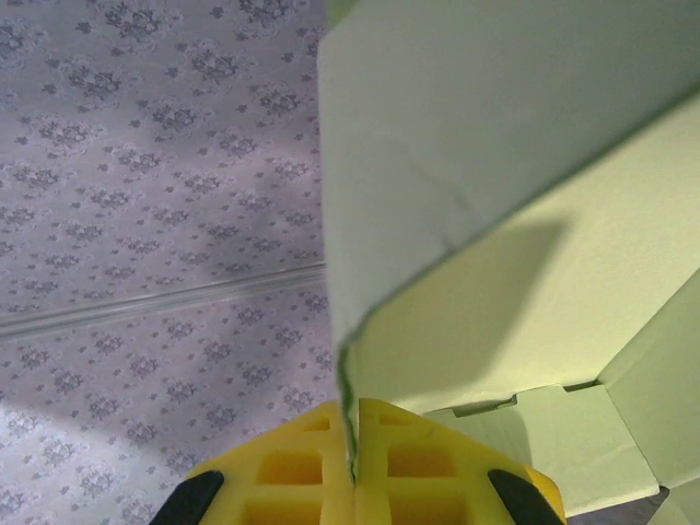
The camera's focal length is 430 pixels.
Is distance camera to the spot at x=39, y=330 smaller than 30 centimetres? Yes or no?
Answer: no
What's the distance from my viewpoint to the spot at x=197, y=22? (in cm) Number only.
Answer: 43.7
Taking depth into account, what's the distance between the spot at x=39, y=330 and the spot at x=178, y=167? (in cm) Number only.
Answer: 47.1
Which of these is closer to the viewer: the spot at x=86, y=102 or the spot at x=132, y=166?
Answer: spot at x=86, y=102
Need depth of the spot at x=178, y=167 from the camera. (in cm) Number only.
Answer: 58.5
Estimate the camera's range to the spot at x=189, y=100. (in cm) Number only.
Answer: 50.6
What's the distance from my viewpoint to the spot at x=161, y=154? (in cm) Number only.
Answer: 56.2
